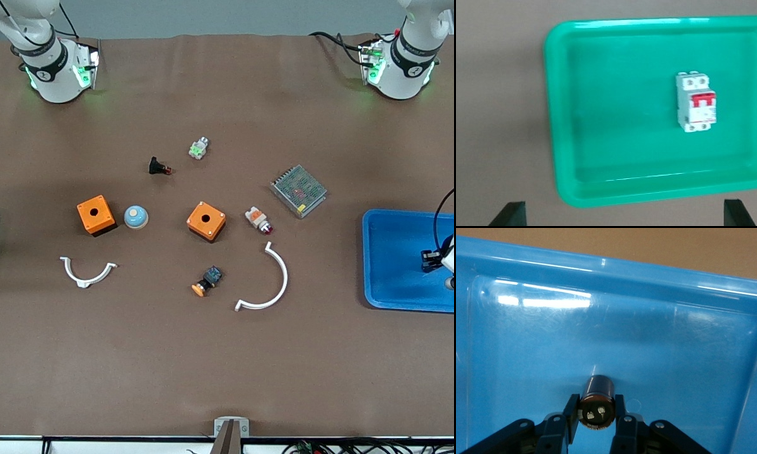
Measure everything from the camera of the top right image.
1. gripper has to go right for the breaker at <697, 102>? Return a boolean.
True
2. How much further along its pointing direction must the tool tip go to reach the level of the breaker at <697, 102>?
26.9 centimeters.
